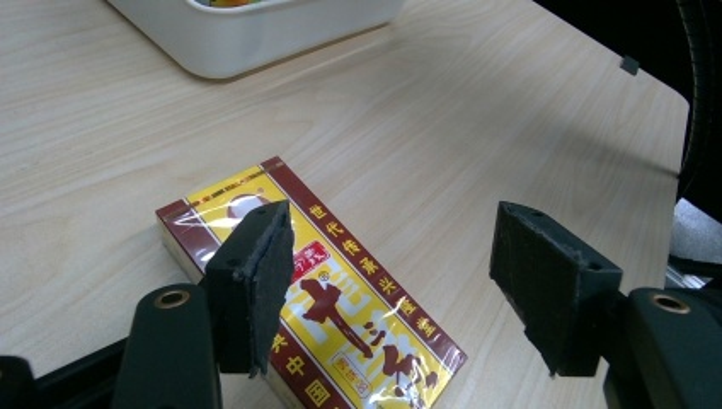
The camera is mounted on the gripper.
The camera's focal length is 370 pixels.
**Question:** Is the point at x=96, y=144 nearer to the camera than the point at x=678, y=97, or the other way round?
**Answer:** the point at x=96, y=144

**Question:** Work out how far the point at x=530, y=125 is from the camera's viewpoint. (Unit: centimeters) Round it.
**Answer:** 31 cm

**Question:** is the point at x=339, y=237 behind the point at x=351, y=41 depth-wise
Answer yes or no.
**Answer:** no

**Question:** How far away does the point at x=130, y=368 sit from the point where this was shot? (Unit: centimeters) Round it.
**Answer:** 5 cm

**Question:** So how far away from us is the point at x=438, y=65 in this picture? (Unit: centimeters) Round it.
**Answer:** 32 cm

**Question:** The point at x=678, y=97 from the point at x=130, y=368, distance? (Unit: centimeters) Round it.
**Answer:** 61 cm

